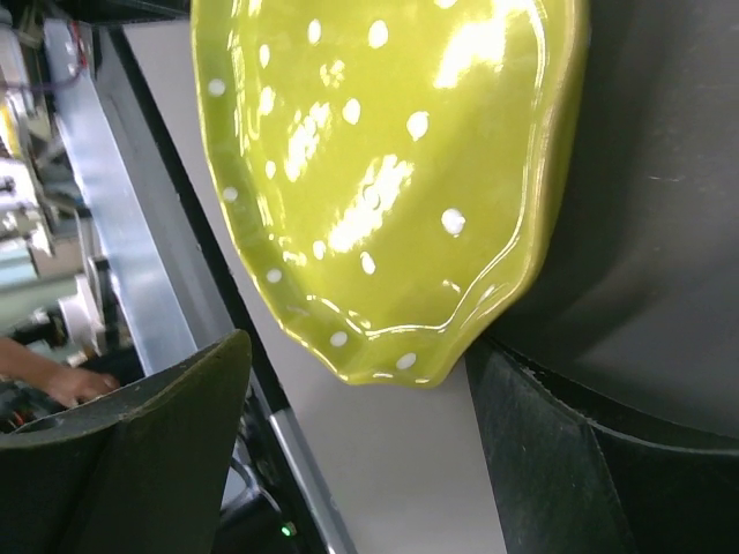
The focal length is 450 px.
Report the depth value at the yellow-green plate at (388,137). Measure in cm. Roughly is fine. Answer: 14
How big is the sideways gap from the hand to the yellow-green plate at (388,137), and which way in cm? Roughly is fine. Answer: right: 1
